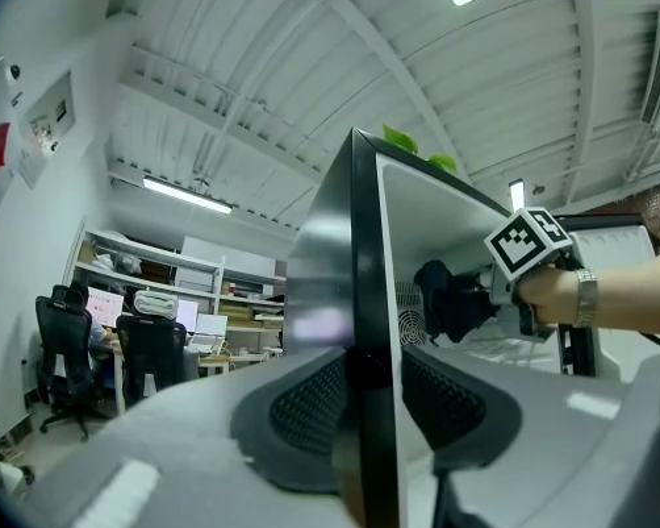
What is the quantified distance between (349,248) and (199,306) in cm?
362.4

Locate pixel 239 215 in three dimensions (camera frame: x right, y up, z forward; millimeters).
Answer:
(-1623, 837, 3439)

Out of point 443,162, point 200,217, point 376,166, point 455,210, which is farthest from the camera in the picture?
point 200,217

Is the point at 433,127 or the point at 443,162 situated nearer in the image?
the point at 443,162

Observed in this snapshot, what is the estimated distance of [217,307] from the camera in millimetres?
2900

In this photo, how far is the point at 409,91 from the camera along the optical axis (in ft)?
3.825

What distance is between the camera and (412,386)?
97 millimetres

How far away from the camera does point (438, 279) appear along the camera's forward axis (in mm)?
295

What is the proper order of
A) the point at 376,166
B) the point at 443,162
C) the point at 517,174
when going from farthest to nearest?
1. the point at 517,174
2. the point at 443,162
3. the point at 376,166

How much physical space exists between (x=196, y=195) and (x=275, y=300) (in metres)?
2.112

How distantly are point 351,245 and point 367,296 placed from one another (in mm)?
32

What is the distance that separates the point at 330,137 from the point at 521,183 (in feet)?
7.897

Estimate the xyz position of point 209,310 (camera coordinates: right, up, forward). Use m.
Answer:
(-1.945, -0.750, 3.065)

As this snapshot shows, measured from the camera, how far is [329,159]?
227.6cm

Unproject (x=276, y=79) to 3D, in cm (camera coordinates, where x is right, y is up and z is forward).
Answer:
(-54.4, 158.5, 135.2)

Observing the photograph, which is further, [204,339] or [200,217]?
[200,217]

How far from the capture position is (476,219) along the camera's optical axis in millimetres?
220

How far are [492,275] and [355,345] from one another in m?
0.210

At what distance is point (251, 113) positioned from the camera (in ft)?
5.573

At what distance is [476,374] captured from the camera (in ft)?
0.202

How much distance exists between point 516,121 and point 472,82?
78.3 cm

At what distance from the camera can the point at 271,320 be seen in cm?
334.8
